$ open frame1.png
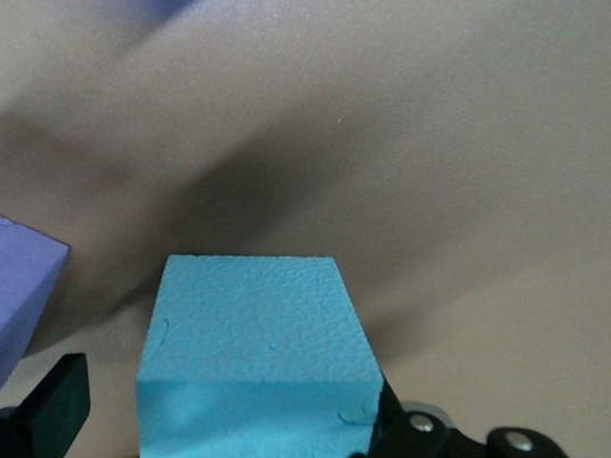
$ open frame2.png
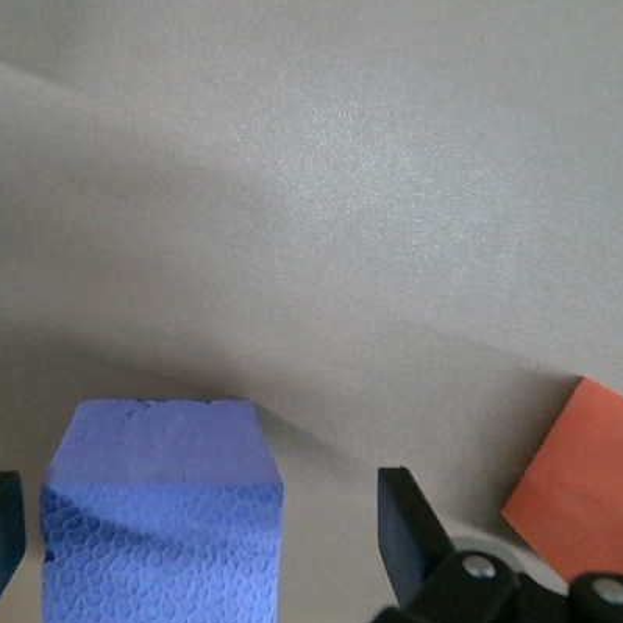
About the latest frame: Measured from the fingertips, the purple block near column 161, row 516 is 1.9 cm away.
